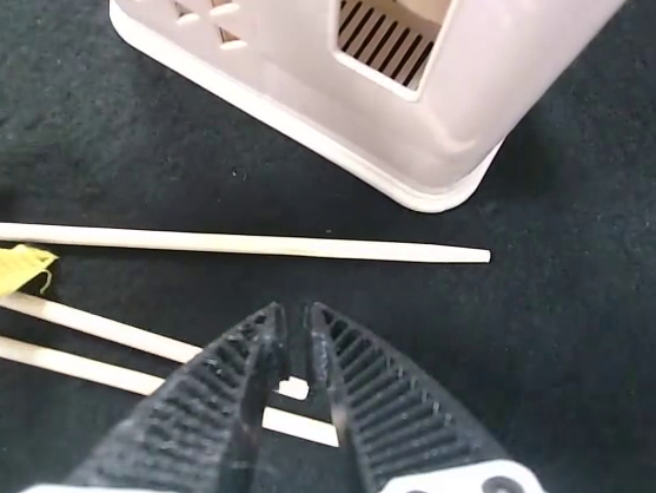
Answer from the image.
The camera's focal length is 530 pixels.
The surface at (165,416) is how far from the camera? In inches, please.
Roughly 4 inches.
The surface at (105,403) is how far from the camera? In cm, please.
It's about 16 centimetres away.
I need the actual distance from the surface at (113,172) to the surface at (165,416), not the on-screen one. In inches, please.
The distance is about 4 inches.
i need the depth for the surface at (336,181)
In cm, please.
18 centimetres from the camera.
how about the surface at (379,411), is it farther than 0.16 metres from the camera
No
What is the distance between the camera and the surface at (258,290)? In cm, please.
Estimated at 17 centimetres.
